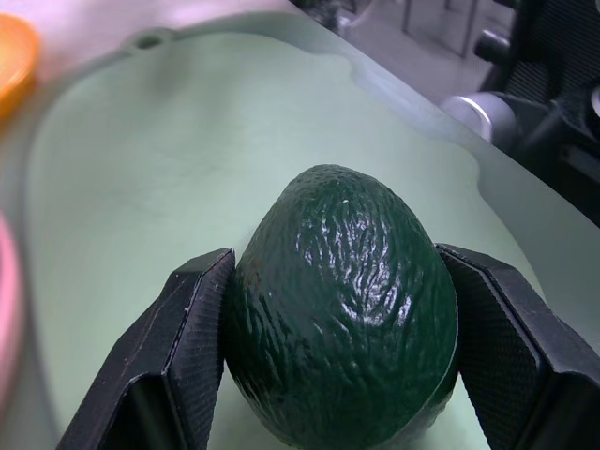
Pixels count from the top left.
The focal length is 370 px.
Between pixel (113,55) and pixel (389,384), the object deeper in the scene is pixel (113,55).
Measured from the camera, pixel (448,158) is 163 millimeters away.
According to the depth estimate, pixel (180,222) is 152 millimeters from the camera.
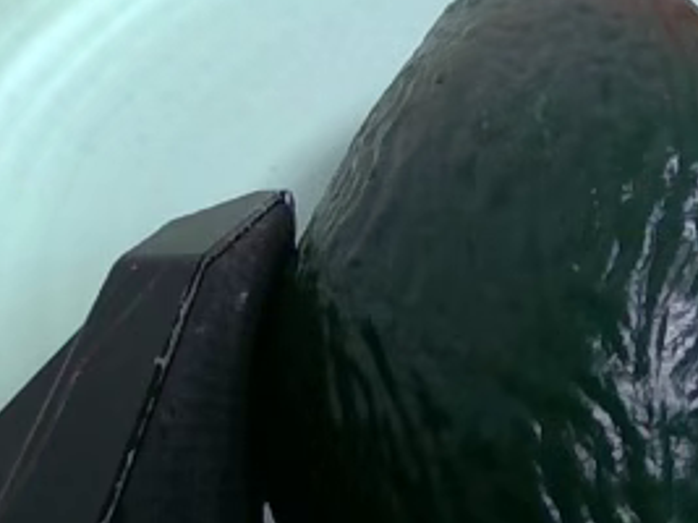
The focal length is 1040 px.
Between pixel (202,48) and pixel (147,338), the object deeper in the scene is pixel (202,48).
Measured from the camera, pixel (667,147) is 76 millimeters away.
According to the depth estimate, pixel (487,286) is 74 millimeters from the camera.
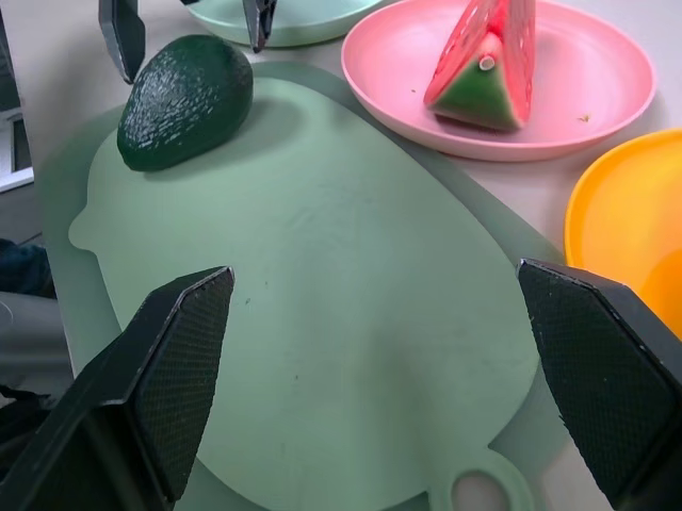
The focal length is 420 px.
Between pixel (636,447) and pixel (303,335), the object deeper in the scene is pixel (303,335).
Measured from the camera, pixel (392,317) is 187 millimeters away.
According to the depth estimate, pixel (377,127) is 266 millimeters from the camera.
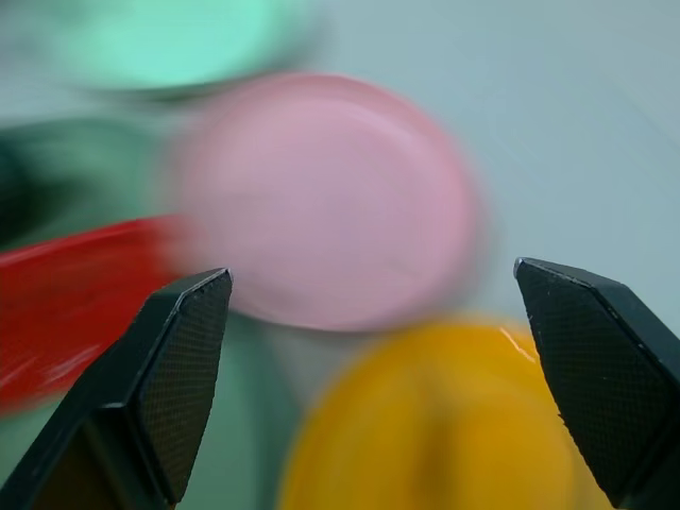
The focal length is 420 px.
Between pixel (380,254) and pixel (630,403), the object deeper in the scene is pixel (380,254).
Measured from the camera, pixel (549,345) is 88 millimeters away.
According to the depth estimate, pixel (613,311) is 69 millimeters from the camera.
